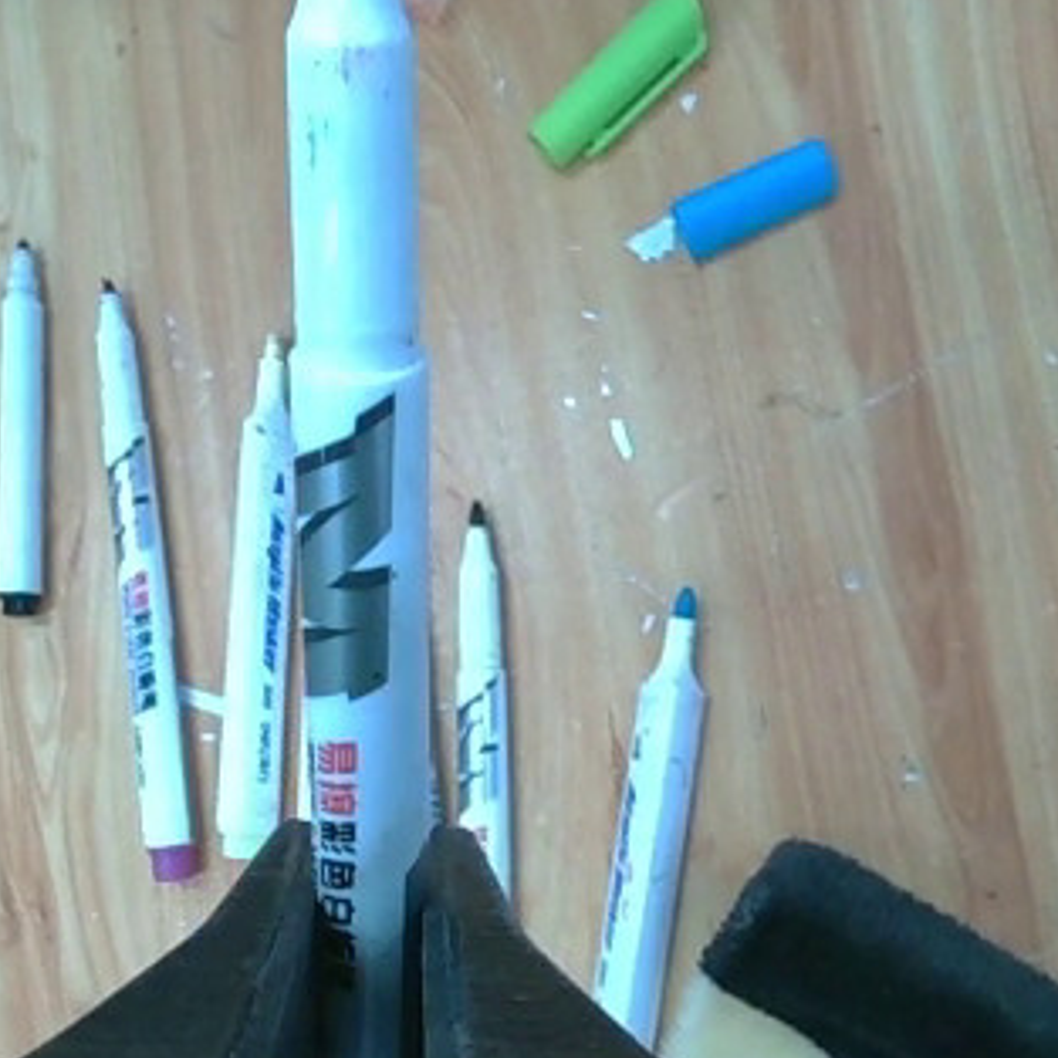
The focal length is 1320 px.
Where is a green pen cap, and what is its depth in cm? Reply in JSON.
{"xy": [660, 45], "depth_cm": 26.1}
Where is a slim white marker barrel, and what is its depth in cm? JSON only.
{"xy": [21, 383], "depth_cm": 29.2}
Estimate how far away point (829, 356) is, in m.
0.26
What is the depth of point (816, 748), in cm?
25.9
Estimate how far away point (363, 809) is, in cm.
11.4
